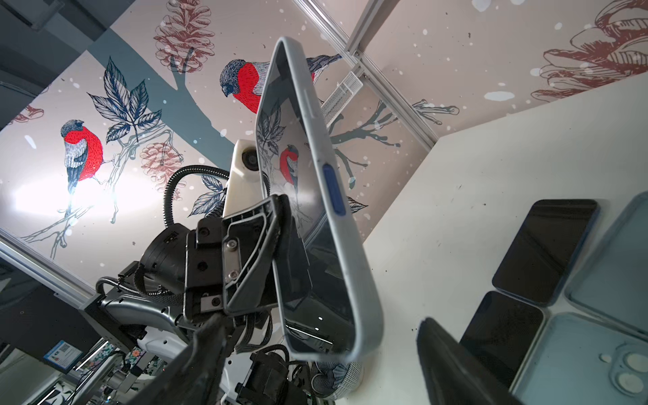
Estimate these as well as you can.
the blue button is the destination; in depth from the camera, the phone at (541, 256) goes closer
In the image, the blue button is, relative to the phone, on the left.
The vertical direction in the picture that takes the blue button to the phone is down.
